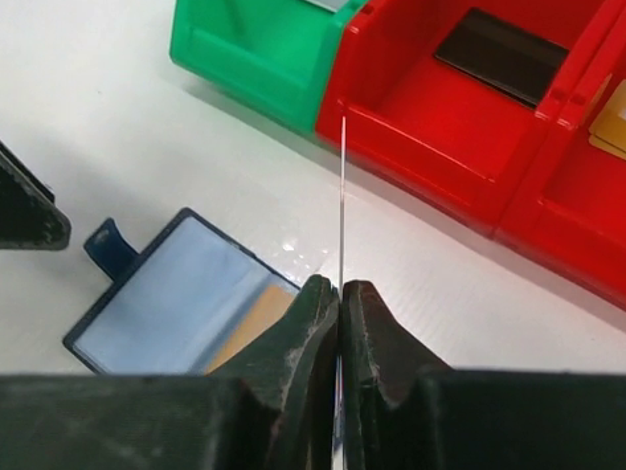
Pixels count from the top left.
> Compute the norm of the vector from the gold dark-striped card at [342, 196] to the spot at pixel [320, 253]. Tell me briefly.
It's about 1.5 inches.
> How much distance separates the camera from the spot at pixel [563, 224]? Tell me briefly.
Somewhere near 9.9 inches.
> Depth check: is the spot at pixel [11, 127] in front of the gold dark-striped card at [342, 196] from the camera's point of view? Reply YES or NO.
NO
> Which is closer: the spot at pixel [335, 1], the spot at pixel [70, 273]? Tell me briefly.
That would be the spot at pixel [70, 273].
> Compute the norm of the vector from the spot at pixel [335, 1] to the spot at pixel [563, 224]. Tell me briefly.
My estimate is 9.6 inches.
